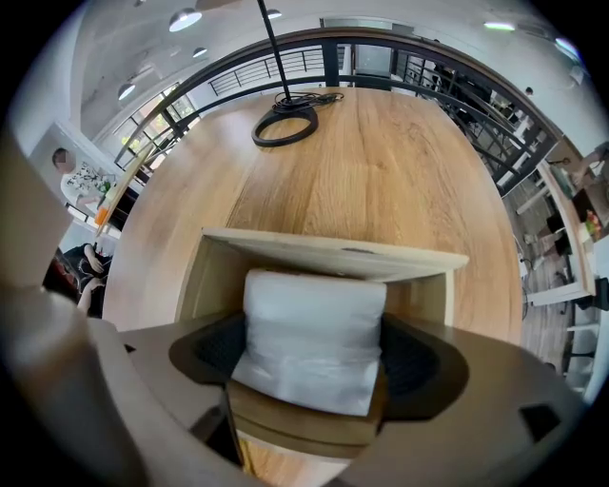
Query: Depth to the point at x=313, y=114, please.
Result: 25.2 centimetres
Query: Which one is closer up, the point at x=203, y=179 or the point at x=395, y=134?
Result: The point at x=395, y=134
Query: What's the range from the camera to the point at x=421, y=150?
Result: 19.3 centimetres
